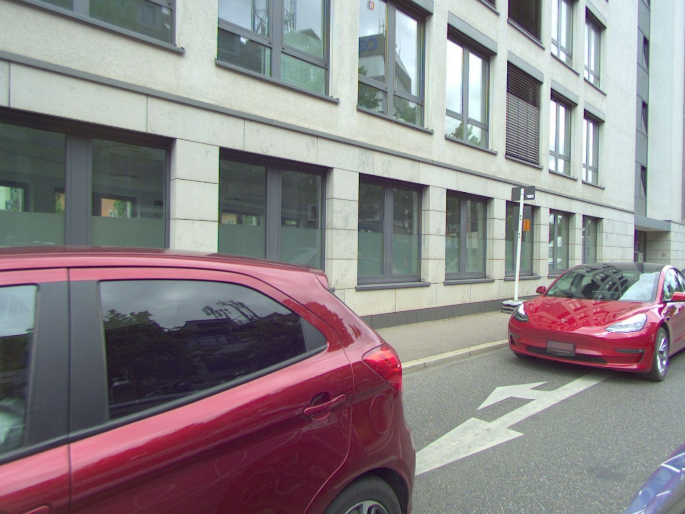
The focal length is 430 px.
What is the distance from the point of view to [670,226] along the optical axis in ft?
75.2

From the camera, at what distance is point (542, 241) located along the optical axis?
41.8 feet

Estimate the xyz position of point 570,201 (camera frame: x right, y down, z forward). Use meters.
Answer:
(7.39, -1.74, 14.09)

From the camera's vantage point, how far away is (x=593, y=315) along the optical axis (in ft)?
18.5

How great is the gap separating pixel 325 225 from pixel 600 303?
4189 millimetres

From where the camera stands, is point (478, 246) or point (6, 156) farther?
point (478, 246)

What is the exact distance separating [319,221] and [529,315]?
358 centimetres

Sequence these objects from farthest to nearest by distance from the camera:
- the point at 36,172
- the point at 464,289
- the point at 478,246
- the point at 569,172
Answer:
1. the point at 569,172
2. the point at 478,246
3. the point at 464,289
4. the point at 36,172

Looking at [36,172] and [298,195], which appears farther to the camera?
[298,195]

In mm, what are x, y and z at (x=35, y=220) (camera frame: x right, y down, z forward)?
(-3397, -393, 4654)

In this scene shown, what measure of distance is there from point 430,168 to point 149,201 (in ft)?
19.0

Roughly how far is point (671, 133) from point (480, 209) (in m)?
19.7

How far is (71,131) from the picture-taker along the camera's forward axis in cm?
482

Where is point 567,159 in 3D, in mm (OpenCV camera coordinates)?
(7667, -3200, 14823)

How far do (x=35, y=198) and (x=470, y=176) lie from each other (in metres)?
8.41

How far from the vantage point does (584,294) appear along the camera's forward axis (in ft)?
21.2

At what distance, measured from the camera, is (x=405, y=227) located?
8.85 meters

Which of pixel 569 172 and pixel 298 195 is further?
pixel 569 172

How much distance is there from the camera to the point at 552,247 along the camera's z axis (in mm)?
13299

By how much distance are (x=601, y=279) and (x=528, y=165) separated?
17.6 feet

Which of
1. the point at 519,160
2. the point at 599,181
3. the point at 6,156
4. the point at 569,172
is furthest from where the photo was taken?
the point at 599,181

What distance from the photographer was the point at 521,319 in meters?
6.24

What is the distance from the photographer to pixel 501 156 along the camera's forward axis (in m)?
11.0
